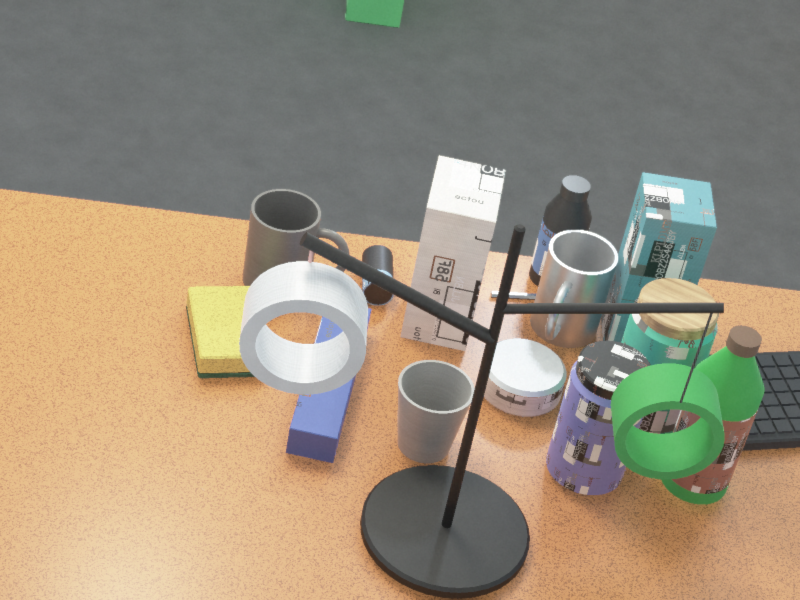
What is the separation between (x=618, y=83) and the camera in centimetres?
387.3

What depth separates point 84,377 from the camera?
1773 millimetres

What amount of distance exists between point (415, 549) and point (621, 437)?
0.212 meters

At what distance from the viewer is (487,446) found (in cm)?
178.5

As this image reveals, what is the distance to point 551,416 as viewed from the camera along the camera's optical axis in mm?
1832

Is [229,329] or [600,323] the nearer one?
[229,329]

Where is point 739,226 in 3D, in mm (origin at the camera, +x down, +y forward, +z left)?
(-141, 3549, -653)

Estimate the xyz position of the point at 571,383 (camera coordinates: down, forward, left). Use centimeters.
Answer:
(7.7, 169.7, -15.8)

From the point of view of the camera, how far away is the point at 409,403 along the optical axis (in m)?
1.704

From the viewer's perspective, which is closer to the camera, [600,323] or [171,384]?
[171,384]

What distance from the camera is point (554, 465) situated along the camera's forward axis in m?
1.751

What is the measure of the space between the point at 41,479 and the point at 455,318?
16.69 inches

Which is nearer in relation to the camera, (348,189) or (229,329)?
(229,329)

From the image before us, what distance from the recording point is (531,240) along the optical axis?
3414 millimetres

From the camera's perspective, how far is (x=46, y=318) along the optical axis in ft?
5.997

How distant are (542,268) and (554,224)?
6.0 cm

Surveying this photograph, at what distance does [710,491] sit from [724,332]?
0.266m

